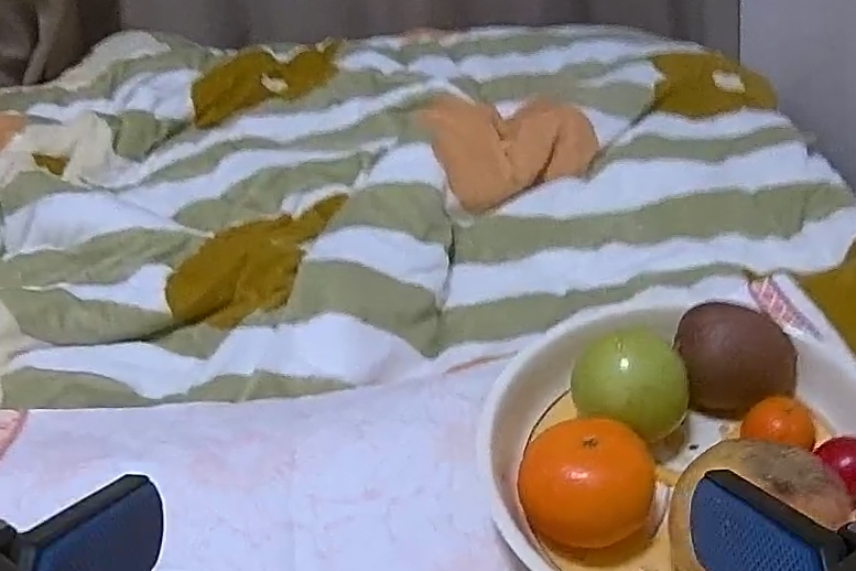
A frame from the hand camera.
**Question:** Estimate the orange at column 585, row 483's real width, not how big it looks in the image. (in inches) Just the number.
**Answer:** 2

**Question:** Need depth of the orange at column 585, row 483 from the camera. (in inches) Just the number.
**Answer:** 13

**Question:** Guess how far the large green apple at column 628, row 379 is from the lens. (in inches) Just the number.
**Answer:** 14

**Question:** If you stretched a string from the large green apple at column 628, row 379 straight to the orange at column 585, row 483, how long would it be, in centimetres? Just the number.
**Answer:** 6

